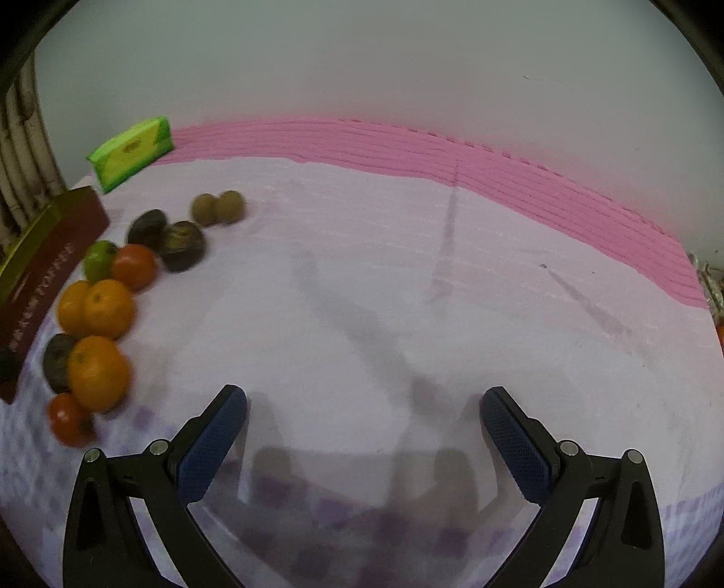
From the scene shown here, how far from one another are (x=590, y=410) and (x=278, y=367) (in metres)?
0.171

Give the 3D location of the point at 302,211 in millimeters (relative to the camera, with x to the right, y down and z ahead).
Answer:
(-46, -71, 197)

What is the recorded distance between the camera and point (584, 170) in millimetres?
270

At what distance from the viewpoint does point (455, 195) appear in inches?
8.59

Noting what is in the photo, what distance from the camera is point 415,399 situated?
0.389 ft

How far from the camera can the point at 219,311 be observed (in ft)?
0.466

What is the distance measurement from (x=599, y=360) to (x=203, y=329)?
0.238 m

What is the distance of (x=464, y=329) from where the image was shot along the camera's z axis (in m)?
0.141

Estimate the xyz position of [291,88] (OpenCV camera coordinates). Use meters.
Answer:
(-0.105, -0.315, 0.302)

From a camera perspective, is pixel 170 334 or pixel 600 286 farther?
pixel 600 286

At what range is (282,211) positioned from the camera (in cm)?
19.7

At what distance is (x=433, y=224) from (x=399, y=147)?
5.81 inches

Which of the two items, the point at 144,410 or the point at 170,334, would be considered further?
the point at 170,334

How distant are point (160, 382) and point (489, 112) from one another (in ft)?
1.390

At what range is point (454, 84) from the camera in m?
0.252

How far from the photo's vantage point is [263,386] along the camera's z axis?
0.120m

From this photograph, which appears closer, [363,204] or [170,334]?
[170,334]

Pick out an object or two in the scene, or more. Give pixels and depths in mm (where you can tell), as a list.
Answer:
- cloth (407, 281): 159 mm
- fruit (97, 371)
